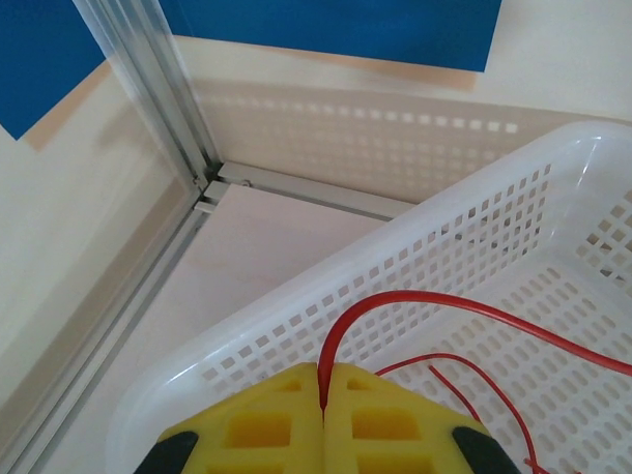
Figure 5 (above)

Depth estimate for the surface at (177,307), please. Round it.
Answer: 34 cm.
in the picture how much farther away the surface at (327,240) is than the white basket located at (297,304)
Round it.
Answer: 14 cm.
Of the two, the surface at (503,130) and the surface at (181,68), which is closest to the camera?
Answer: The surface at (503,130).
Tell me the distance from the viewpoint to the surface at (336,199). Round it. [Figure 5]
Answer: 40 cm.
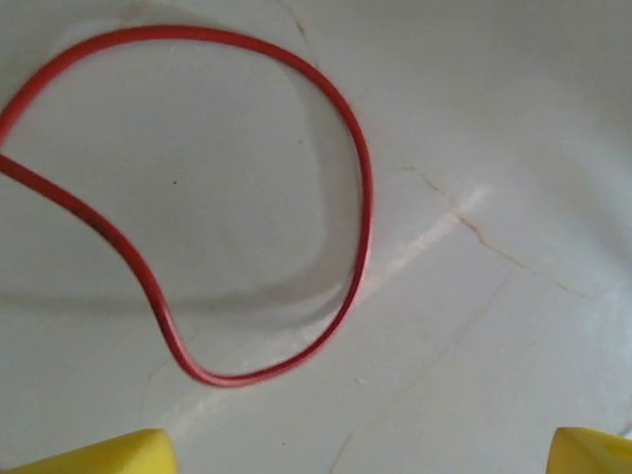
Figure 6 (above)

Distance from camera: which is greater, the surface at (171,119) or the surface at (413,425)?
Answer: The surface at (413,425).
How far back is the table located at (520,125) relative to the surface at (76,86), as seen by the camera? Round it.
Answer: 3 cm.
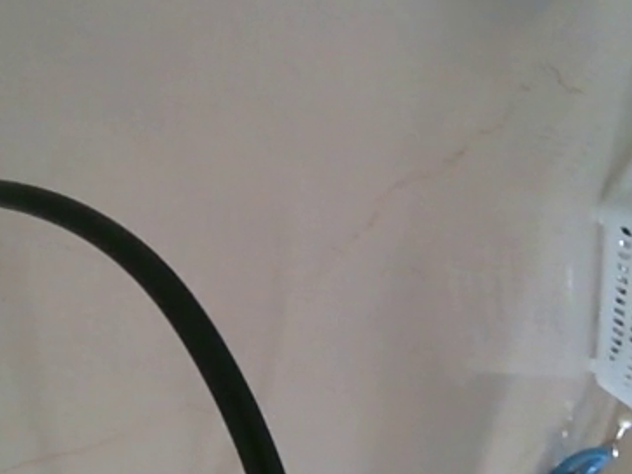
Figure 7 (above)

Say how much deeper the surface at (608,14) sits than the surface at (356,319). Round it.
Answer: 13 cm.
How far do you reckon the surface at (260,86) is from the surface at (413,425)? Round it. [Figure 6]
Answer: 12 cm.
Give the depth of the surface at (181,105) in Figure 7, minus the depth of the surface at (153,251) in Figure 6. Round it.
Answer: 2 cm.
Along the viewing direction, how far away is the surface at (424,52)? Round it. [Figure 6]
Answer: 14 cm.
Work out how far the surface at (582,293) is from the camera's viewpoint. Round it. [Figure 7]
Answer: 47 cm.
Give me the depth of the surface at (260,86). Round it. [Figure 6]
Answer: 13 cm.
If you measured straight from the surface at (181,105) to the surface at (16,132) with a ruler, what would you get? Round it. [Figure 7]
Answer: 4 cm.
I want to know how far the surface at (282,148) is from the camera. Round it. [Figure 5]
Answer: 40 cm.
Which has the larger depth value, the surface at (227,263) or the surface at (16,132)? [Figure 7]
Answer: The surface at (227,263).
